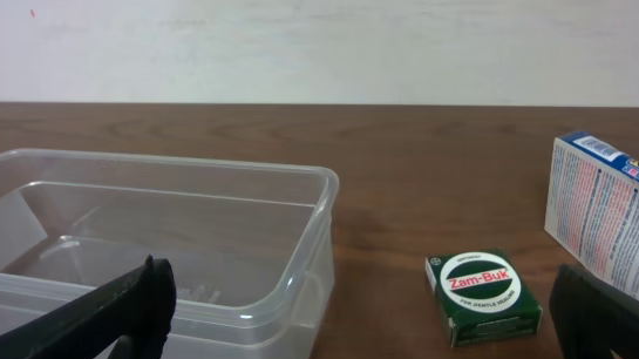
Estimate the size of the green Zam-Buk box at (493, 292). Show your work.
True size ≈ 6.4 cm
Opposite edges: (437, 302), (526, 287)
Size in pixels = sqrt((526 - 437)^2 + (302 - 287)^2) = 90 px
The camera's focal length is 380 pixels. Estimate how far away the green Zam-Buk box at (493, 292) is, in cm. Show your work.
Depth = focal length * true size / size in pixels = 380 * 6.4 / 90 = 27.0 cm
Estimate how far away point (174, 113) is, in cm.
64.8
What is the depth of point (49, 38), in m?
0.663
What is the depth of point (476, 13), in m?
0.523
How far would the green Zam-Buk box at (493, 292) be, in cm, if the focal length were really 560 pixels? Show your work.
Depth = focal length * true size / size in pixels = 560 * 6.4 / 90 = 39.8 cm
